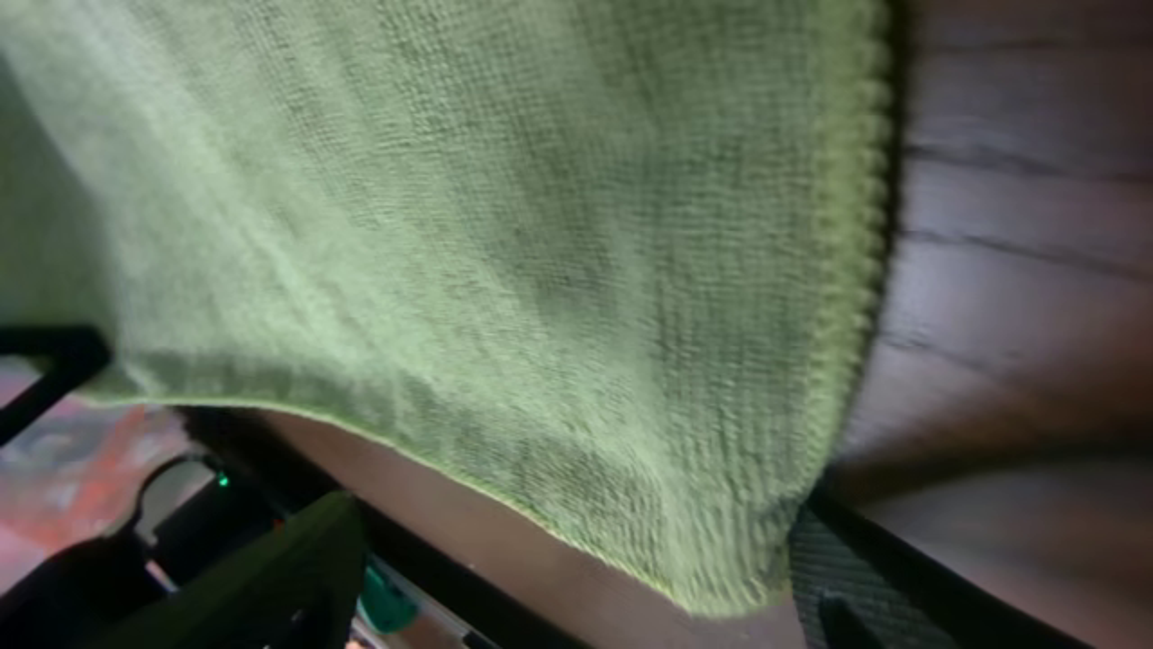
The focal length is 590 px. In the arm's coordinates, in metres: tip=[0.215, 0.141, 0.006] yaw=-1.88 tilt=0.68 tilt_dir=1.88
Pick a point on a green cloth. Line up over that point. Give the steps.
Green cloth: pixel (471, 226)
Spot straight below the gripper: (619, 464)
Gap right in the image ~ -0.030 m
Gap up in the image ~ 0.039 m
Image right, in the arm's axes = (cos(yaw), sin(yaw)) = (cos(-1.88), sin(-1.88)) = (-0.304, -0.953)
Image up, in the arm's axes = (-sin(yaw), cos(yaw)) = (0.953, -0.304)
Move = gap right * image right + gap up * image up = -0.030 * (-0.304, -0.953) + 0.039 * (0.953, -0.304) = (0.046, 0.017) m
Goal = tip + move = (0.215, 0.141) + (0.046, 0.017) = (0.261, 0.158) m
Distance to move = sqrt(0.046**2 + 0.017**2) = 0.049 m
Lined up already (within 0.02 m)? 0.049 >= 0.02, so no
